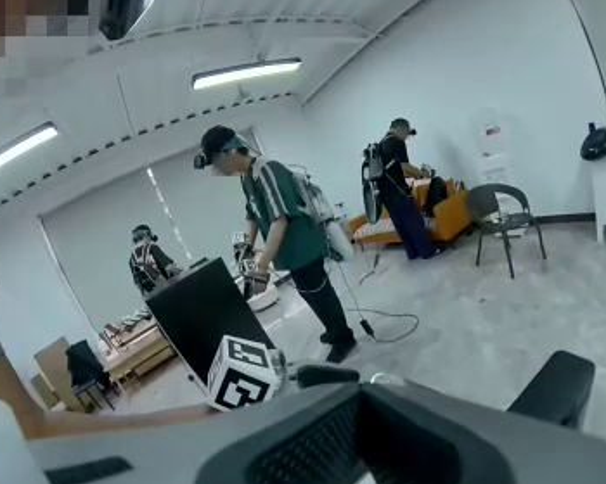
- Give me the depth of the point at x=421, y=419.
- Around 0.06 metres.
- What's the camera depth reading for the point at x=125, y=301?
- Somewhere near 3.54 metres.
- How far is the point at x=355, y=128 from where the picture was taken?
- The depth is 3.63 metres.
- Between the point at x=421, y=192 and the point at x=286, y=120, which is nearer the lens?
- The point at x=421, y=192, it seems.
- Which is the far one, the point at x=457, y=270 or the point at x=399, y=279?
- The point at x=399, y=279 sits farther back.
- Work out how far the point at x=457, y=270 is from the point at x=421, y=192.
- I get 1.25 metres.
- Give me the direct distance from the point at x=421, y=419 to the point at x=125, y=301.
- It comes to 4.42 metres.
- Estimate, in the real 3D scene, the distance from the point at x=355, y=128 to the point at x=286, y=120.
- Close to 1.32 metres.
